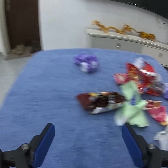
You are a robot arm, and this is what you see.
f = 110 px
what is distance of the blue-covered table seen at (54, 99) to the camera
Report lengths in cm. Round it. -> about 24 centimetres
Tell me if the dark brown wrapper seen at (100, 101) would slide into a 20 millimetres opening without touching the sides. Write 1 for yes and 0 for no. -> 0
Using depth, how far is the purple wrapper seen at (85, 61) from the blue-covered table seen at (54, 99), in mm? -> about 151 millimetres
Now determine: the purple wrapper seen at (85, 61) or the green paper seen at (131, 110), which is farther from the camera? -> the purple wrapper
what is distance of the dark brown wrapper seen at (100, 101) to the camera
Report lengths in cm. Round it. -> about 22 centimetres
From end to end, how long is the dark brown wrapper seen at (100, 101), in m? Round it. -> about 0.10 metres
